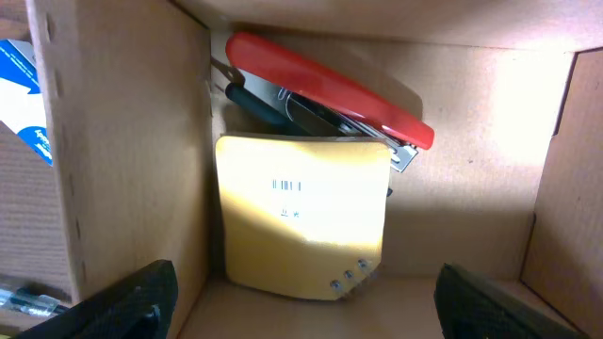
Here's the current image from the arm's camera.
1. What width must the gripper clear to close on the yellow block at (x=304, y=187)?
Approximately 8 centimeters.
